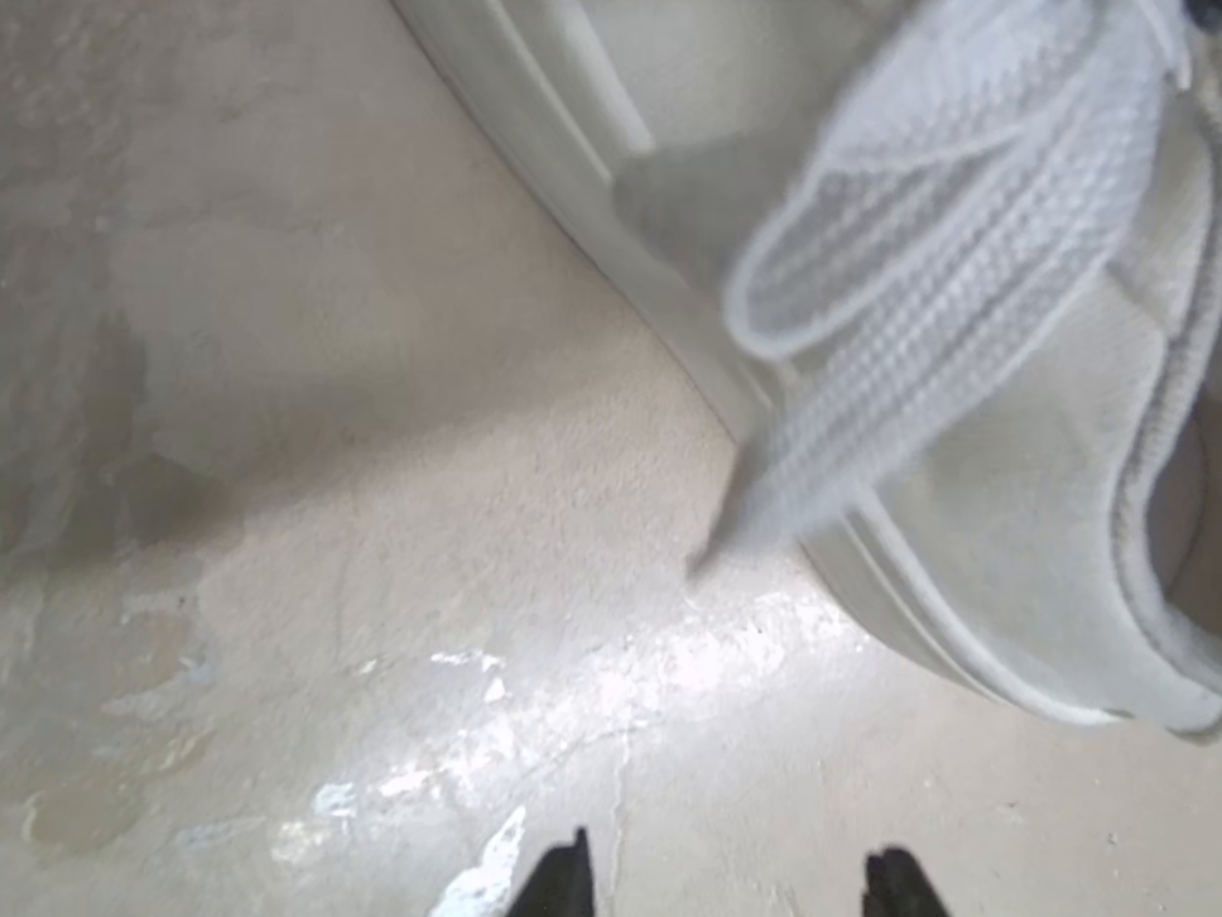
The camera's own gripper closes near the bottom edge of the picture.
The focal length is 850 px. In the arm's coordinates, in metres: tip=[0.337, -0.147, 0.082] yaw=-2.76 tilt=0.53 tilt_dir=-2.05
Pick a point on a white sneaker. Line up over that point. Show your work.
White sneaker: at (1000, 279)
Spot straight below the gripper: (566, 662)
Offset right in the image ≈ 0.024 m
Offset up in the image ≈ 0.063 m
Image right, in the arm's axes = (cos(yaw), sin(yaw)) = (cos(-2.76), sin(-2.76)) = (-0.928, -0.372)
Image up, in the arm's axes = (-sin(yaw), cos(yaw)) = (0.372, -0.928)
Move = offset right * image right + offset up * image up = 0.024 * (-0.928, -0.372) + 0.063 * (0.372, -0.928) = (0.001, -0.067) m
Target = tip + move = (0.337, -0.147) + (0.001, -0.067) = (0.338, -0.214) m
Distance to move = sqrt(0.001^2 + (-0.067)^2) = 0.067 m
Lined up before moving (within 0.02 m)? 0.067 >= 0.02, so no
